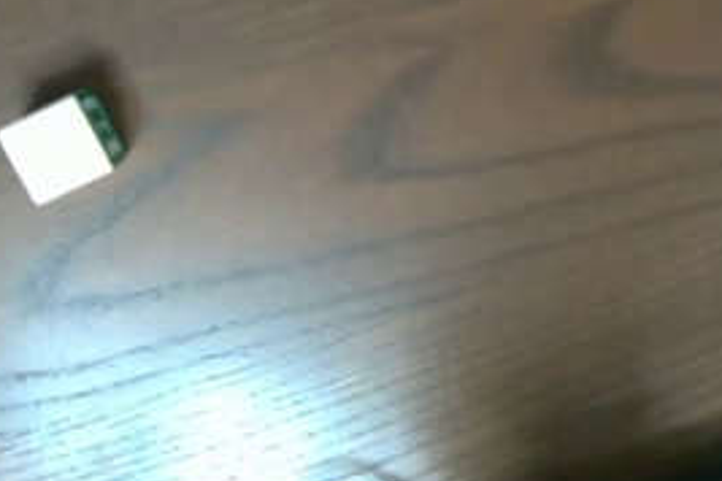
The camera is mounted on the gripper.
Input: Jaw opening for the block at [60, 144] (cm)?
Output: I'd estimate 3.6 cm.
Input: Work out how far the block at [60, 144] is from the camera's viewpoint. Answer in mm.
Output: The block at [60, 144] sits about 307 mm away.
